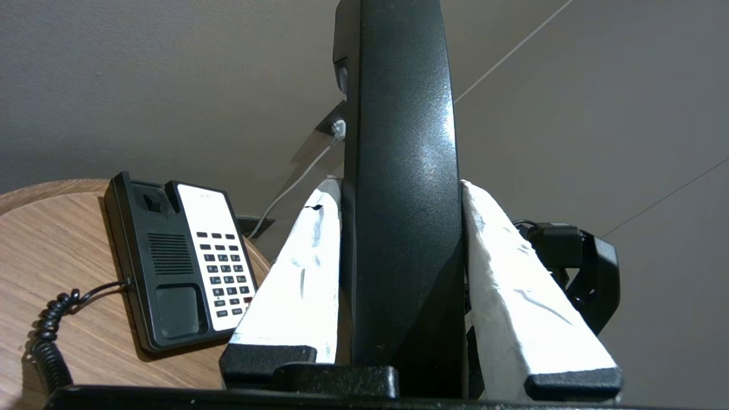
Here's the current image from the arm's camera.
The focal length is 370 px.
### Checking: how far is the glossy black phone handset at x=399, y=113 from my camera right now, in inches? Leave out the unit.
4.3

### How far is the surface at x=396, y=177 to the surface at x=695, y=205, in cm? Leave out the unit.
87.3

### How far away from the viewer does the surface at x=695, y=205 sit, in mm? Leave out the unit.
717

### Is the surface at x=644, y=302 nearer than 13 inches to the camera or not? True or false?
false

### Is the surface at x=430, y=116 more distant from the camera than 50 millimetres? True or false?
true

